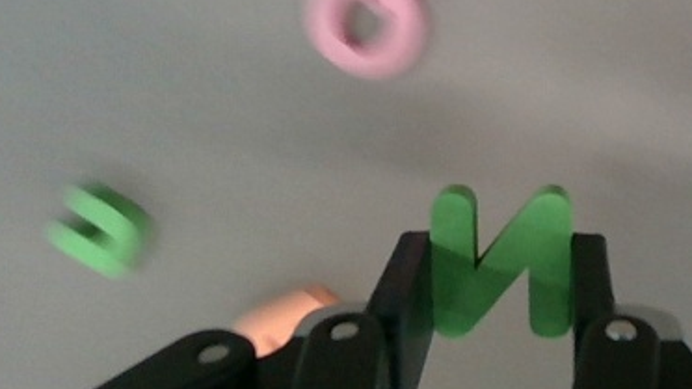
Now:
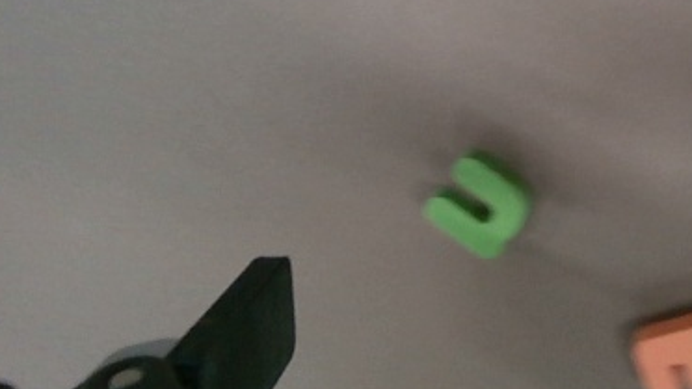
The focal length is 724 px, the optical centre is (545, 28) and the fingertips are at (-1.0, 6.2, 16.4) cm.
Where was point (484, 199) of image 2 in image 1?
[94, 222]
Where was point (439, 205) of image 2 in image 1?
[59, 231]
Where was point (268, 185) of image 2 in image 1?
out of view
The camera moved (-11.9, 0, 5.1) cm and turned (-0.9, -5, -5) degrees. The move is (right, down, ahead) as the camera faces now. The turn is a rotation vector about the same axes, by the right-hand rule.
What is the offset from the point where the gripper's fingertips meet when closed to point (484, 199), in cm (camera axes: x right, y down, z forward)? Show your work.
In image 1: (94, 222)
Lens distortion: small
Without the rotation = (94, 222) rotated by (0.9, 5, 5) degrees = (165, 166)
Shift in x = 165 - 484 = -319 px
Pixels from centre = 165 - 545 = -380 px
Depth = (focal length * move right - pixels from centre * move ahead) / shift = (724 * (-11.9) - (-380) * 5.1) / (-319) = (-8615.6 - (-1938)) / (-319) = -6677.6 / (-319) = 20.9 cm
Right of the camera = (x - centre x) * depth / focal length = (484 - 545) * 20.9 / 724 = -1.8 cm
Down from the camera = (y - centre y) * depth / focal length = (199 - 28) * 20.9 / 724 = 4.9 cm
Offset = (right, down, depth) - fingertips = (-1.8, 4.9, 20.9) - (-1.0, 6.2, 16.4) = (-0.8, -1.3, 4.5) cm
Between the fingers? no
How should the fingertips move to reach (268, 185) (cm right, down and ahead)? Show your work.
In image 1: out of view, so can't triangulate
Depth: about 21.6 cm
Right of the camera = (x - centre x) * depth / focal length = (268 - 545) * 21.6 / 724 = -8.3 cm
Down from the camera = (y - centre y) * depth / focal length = (185 - 28) * 21.6 / 724 = 4.7 cm
Offset = (right, down, depth) - fingertips = (-8.3, 4.7, 21.6) - (-1.0, 6.2, 16.4) = (-7.3, -1.5, 5.2) cm
Between the fingers? no
